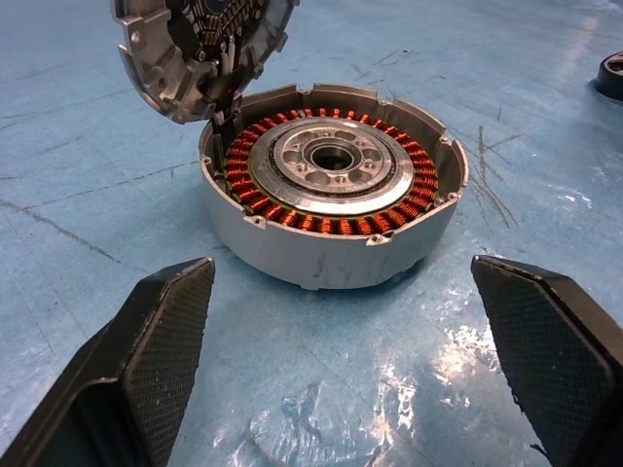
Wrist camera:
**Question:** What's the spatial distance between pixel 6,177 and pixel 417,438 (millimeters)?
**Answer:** 186

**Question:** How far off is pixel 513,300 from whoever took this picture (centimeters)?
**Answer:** 8.5

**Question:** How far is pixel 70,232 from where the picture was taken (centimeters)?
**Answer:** 14.2

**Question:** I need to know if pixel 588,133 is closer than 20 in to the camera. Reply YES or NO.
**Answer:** YES.

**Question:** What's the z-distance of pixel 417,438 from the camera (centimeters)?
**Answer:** 10.0

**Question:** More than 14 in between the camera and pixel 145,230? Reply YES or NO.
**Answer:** NO.

